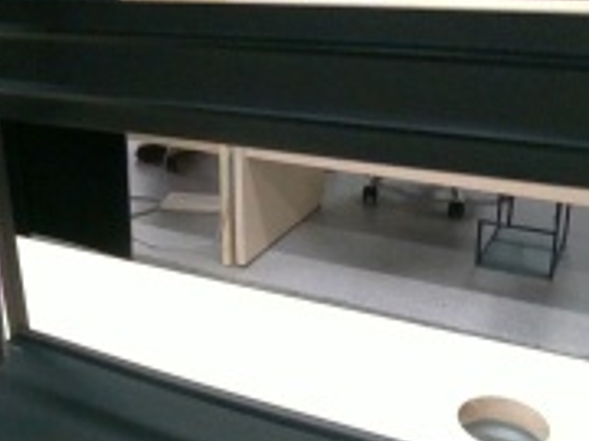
Depth estimate for the spot at pixel (440, 115), please. Measure in cm.
25.6 cm.

Find the distance between the spot at pixel (332, 370) and the camera. Measure in cm.
34.3 cm.

the spot at pixel (574, 63) vs the spot at pixel (325, 207), which is further away
The spot at pixel (325, 207).

Between the spot at pixel (551, 27) and the spot at pixel (446, 256), what's closest to the camera?
The spot at pixel (551, 27).

The spot at pixel (587, 344) — depth, in cm?
180.5 cm.

Please compute the straight-line distance between the spot at pixel (440, 115) and the spot at pixel (574, 63). Measure in cm.
4.7 cm.

How far does the spot at pixel (446, 256) sit from the spot at pixel (332, 370), in cm?
196.0 cm.

